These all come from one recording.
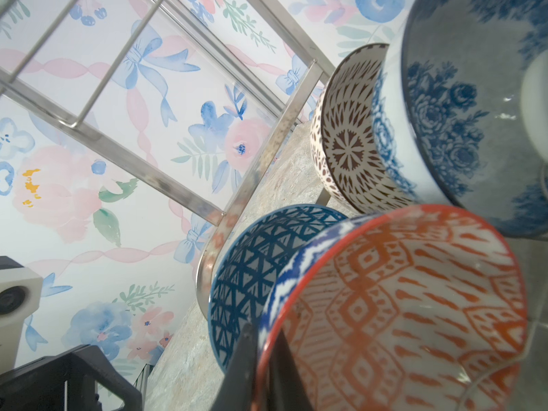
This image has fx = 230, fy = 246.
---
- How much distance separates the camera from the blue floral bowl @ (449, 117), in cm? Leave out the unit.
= 15.5
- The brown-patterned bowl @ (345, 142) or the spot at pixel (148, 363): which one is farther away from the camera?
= spot at pixel (148, 363)
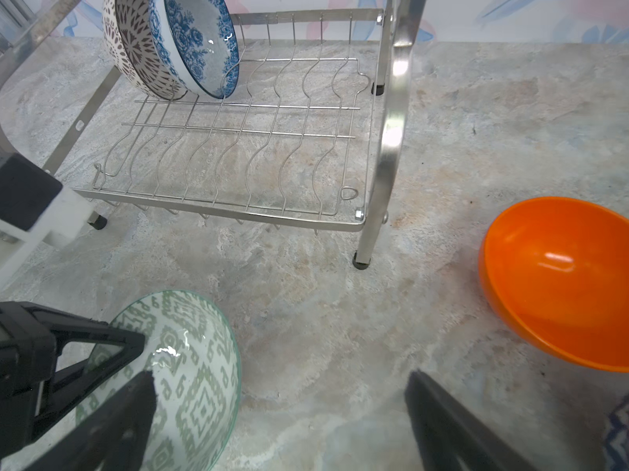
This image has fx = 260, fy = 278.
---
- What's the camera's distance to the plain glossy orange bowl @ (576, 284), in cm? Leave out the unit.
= 22.7
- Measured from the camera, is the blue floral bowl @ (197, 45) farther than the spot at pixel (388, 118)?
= yes
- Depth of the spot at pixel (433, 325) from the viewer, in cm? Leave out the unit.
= 24.3
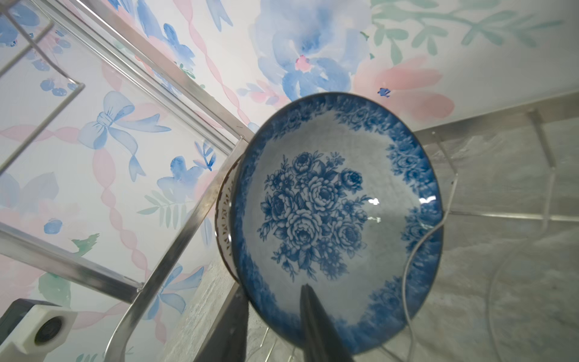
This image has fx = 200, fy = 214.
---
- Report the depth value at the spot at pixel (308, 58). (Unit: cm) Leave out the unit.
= 24.1
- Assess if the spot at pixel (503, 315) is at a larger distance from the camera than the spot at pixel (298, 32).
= no
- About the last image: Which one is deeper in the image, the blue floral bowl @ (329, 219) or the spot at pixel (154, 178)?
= spot at pixel (154, 178)
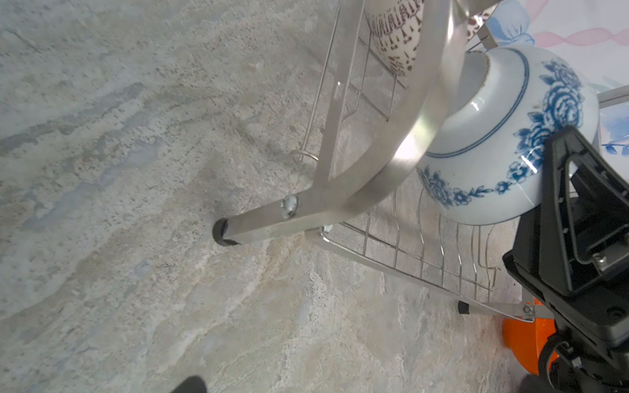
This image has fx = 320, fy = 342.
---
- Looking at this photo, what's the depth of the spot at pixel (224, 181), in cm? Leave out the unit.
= 20.8
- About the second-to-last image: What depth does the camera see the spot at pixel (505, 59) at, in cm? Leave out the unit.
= 15.2
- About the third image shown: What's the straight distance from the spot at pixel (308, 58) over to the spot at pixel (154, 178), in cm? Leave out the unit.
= 46.9
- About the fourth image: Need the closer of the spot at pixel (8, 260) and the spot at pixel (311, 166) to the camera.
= spot at pixel (8, 260)
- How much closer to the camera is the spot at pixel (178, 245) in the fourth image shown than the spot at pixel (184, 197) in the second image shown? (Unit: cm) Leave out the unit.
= 11.8
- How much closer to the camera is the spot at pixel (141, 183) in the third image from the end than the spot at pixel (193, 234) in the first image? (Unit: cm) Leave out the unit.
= 27.9
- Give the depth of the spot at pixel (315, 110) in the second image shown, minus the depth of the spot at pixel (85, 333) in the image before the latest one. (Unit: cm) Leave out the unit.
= -8.6
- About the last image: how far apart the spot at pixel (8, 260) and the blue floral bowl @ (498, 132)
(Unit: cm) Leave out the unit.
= 22.3
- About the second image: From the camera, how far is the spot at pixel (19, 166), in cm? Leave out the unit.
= 12.0
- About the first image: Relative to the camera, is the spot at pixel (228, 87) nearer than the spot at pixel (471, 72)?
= no
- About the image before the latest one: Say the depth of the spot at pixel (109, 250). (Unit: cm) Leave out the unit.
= 47.2
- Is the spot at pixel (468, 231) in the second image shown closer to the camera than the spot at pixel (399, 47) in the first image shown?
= no
